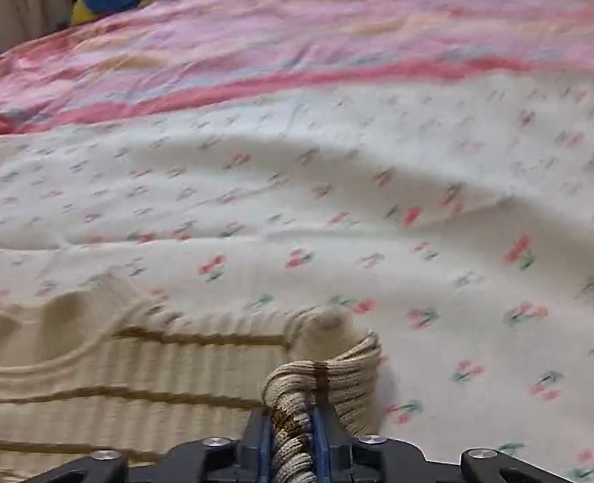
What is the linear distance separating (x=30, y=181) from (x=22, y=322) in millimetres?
204

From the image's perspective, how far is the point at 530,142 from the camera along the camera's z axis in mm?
318

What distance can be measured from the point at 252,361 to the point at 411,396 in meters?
0.064

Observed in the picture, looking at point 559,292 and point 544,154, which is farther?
point 544,154

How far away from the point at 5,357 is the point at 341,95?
1.045ft

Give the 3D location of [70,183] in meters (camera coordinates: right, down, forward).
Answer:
(-0.185, -0.051, 0.387)

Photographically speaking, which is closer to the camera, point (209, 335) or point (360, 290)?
point (209, 335)

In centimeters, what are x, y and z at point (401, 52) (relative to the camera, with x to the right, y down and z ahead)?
(10.4, -19.0, 47.5)

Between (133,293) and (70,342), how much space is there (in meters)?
0.042

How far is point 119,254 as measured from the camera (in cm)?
29.6

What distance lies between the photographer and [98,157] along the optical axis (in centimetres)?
41.3

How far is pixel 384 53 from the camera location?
18.76 inches

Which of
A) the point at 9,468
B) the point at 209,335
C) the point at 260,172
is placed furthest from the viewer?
the point at 260,172

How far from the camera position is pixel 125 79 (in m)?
0.577

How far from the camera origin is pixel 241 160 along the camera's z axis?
35.3 cm

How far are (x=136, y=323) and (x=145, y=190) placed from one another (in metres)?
0.150

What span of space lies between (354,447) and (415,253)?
0.169 metres

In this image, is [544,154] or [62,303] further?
[544,154]

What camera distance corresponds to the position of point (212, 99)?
46.5 cm

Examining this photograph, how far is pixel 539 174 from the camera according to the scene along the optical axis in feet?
0.934

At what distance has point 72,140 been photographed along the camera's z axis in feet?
1.500

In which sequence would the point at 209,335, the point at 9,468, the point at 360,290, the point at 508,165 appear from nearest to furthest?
the point at 9,468 → the point at 209,335 → the point at 360,290 → the point at 508,165

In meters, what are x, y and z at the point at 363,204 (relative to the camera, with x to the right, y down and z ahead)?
(0.039, -0.022, 0.295)
